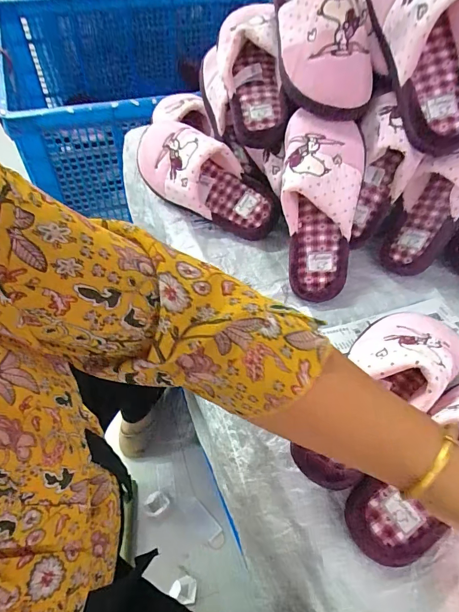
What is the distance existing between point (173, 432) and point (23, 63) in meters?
1.128

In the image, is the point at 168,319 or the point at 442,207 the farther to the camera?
the point at 442,207

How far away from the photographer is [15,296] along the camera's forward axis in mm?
198

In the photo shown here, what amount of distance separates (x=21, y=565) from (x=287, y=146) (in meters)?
0.511

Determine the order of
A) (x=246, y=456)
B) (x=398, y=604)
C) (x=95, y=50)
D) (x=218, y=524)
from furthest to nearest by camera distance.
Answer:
(x=95, y=50)
(x=218, y=524)
(x=246, y=456)
(x=398, y=604)

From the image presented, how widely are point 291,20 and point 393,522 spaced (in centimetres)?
57.1

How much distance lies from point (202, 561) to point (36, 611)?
24.85 inches

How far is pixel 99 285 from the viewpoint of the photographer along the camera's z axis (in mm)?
219

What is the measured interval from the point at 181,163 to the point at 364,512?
0.490 meters

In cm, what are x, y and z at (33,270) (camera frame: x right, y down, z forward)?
(-10.0, -1.7, 19.8)

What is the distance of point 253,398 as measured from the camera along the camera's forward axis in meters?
0.267

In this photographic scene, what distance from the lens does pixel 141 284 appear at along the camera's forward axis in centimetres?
24.1

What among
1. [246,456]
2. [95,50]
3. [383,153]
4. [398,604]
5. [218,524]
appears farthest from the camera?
[95,50]

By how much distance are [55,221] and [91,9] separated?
1155 mm

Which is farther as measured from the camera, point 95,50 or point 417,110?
point 95,50

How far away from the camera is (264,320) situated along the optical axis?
263 mm

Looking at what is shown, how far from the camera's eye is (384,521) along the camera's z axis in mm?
316

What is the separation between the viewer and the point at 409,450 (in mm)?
237

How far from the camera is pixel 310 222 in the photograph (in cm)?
51.7

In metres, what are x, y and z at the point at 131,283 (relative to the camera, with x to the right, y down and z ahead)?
(-0.060, -0.012, 0.235)

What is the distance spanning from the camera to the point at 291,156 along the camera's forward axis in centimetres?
50.0

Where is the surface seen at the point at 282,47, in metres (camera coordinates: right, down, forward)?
(0.066, -0.319, 0.530)

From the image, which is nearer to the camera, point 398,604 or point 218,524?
point 398,604
